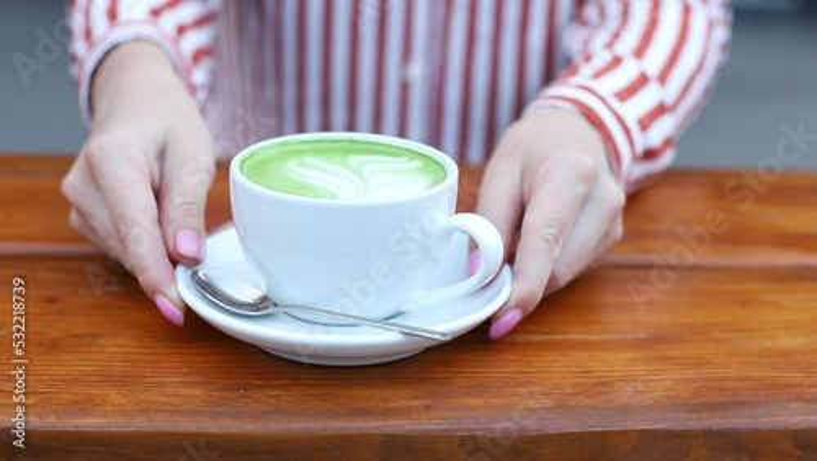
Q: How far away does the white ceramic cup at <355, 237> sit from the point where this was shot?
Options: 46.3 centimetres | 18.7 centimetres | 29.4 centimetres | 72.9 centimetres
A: 72.9 centimetres
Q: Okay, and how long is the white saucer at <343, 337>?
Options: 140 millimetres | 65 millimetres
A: 140 millimetres
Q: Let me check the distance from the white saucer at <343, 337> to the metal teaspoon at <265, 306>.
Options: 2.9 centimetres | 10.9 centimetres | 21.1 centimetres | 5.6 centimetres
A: 5.6 centimetres
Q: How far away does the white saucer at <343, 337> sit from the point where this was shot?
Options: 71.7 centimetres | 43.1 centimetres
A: 71.7 centimetres
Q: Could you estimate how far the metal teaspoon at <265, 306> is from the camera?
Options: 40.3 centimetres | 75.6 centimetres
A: 75.6 centimetres
